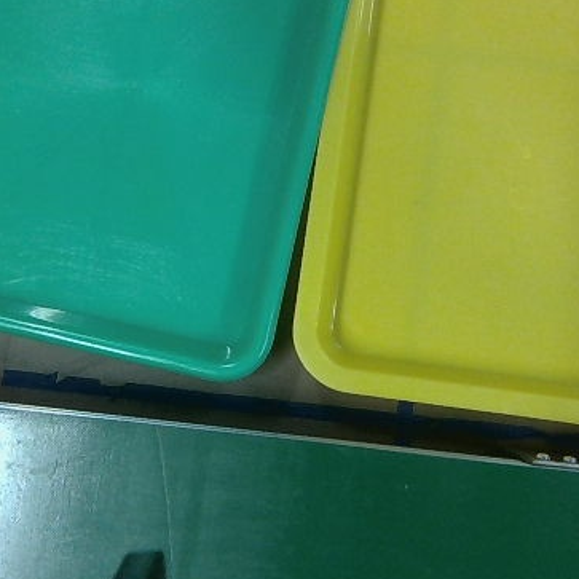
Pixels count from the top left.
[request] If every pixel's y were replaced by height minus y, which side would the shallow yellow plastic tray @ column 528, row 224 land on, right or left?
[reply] right
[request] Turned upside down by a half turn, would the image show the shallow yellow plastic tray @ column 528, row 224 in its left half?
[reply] yes
